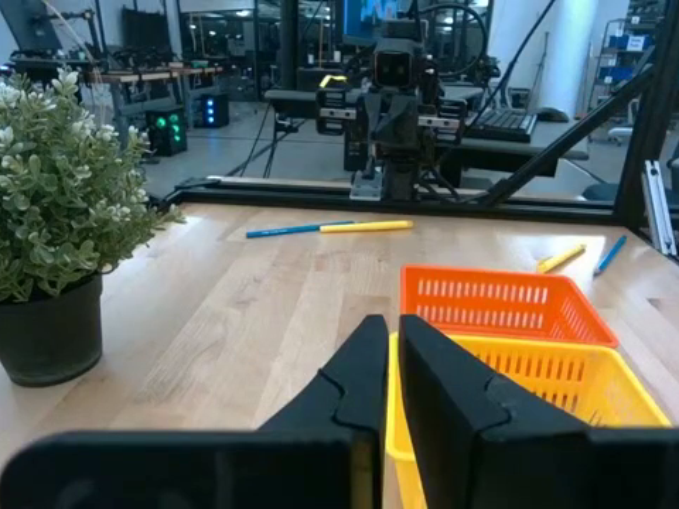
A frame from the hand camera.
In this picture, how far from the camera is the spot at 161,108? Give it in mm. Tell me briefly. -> Depth: 4629 millimetres.
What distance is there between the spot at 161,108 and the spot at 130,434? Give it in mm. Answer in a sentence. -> They're about 5137 millimetres apart.
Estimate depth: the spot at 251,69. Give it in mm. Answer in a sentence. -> The spot at 251,69 sits about 5055 millimetres away.
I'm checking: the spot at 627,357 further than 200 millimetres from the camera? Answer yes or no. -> Yes.
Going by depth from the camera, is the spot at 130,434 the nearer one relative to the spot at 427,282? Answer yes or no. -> Yes.
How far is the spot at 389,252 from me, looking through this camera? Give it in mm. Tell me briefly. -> 598 millimetres.
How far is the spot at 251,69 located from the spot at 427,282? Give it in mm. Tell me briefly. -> 5175 millimetres or so.
